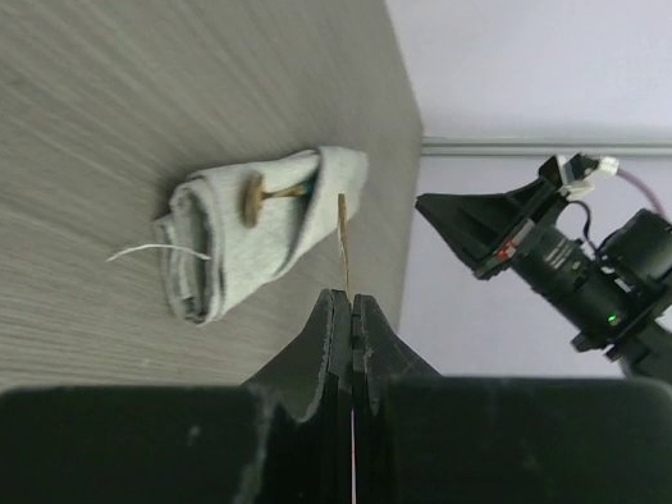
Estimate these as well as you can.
Not the pixel distance, the real one: how far is point 565,118 from point 479,1 in cm? Just the number.
Answer: 32
Estimate the distance from the camera to point 9,227. (Unit: cm) Just the number.
Answer: 21
Next, the distance between point 293,236 and point 9,227. (Unit: cm) Just the number.
Answer: 23
What's nearer the camera in this picture, point 268,119 or point 400,68?
Answer: point 268,119
What's the depth to point 565,118 in cm? Just the number.
Answer: 87
Is point 388,91 farther from the camera than point 293,236, or is it the other way around?
Answer: point 388,91
